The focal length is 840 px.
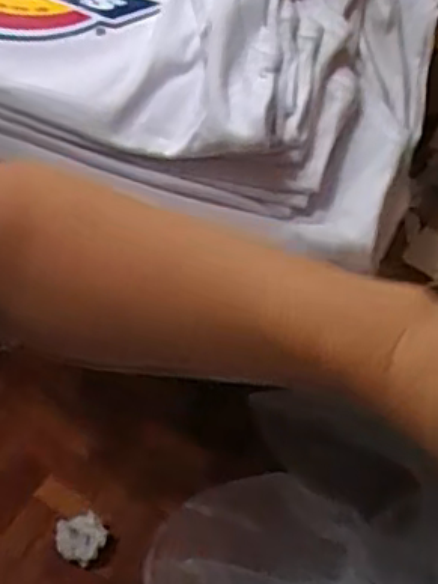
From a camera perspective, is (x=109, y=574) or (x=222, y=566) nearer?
(x=222, y=566)

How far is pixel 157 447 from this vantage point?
4.534ft

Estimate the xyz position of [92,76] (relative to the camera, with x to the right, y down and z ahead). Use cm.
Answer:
(-8.4, -14.3, 54.3)

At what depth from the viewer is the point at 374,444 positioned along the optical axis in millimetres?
1056

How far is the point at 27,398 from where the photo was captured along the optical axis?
1.393 meters

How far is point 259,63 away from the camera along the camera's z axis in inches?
19.87

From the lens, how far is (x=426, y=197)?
634 mm

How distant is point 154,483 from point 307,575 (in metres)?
0.434

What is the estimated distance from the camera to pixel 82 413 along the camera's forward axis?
1.386 metres

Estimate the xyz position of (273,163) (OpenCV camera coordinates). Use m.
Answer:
(0.032, -0.077, 0.504)

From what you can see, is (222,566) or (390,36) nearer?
(390,36)

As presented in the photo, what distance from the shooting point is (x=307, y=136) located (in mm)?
505

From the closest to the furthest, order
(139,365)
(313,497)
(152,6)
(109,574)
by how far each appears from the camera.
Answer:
(139,365), (152,6), (313,497), (109,574)

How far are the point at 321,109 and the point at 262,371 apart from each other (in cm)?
25.4

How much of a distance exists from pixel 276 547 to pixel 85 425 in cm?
46.6

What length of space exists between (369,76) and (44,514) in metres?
0.999

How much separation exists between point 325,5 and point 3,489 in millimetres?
1046

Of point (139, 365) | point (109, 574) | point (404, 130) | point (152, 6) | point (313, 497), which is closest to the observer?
point (139, 365)

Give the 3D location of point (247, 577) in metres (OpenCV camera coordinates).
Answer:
(0.033, 0.350, 1.058)

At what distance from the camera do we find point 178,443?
1.389 metres

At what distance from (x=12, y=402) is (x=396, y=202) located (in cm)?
102.5

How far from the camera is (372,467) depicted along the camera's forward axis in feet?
3.538

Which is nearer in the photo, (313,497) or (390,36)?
(390,36)
